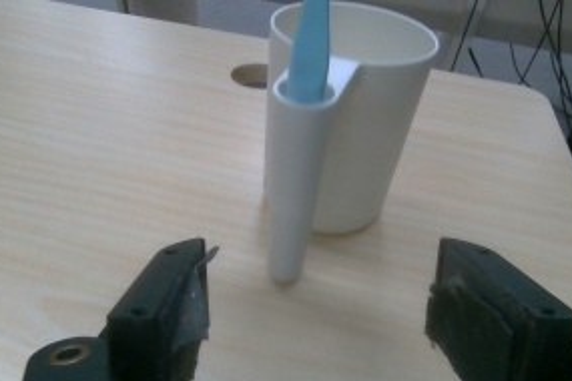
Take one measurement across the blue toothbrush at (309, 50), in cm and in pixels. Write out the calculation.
Physical size ≈ 1.2 cm
Edges: (292, 48), (329, 54)
Apparent size = √((329 − 292)² + (54 − 48)²) = 37 px
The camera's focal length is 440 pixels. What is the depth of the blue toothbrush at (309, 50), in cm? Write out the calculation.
Depth = focal length × physical size ÷ apparent size = 440 × 1.2 ÷ 37 = 14.3 cm
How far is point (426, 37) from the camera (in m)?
0.20
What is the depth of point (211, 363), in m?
0.18
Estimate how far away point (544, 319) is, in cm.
6.8
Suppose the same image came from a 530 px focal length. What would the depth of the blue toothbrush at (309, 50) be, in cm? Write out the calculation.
Depth = focal length × physical size ÷ apparent size = 530 × 1.2 ÷ 37 = 17.2 cm
